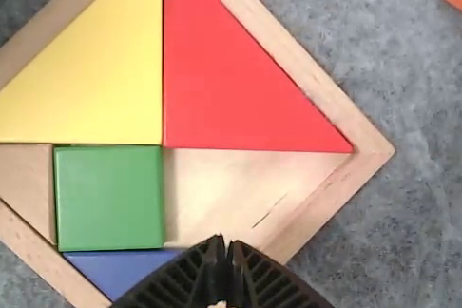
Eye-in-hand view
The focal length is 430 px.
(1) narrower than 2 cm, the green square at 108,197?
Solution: no
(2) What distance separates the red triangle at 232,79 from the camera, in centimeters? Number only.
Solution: 15.5
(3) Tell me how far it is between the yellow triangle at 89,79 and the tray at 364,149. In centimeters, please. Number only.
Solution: 10.3
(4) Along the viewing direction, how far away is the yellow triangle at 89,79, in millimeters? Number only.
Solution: 150
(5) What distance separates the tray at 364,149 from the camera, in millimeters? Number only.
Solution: 165
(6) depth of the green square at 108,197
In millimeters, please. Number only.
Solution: 154
